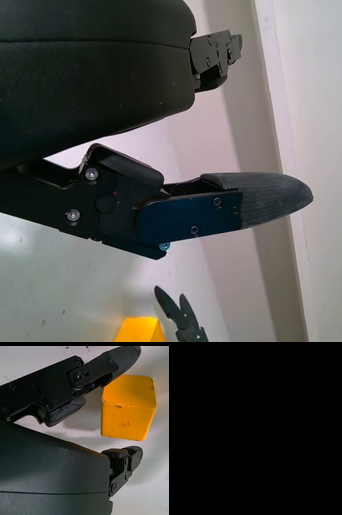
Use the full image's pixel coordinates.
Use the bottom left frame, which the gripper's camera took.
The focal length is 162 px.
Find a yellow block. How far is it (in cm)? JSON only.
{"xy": [128, 406], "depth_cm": 13.8}
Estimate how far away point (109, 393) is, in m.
0.146
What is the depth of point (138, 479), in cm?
33.5
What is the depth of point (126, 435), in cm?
16.1
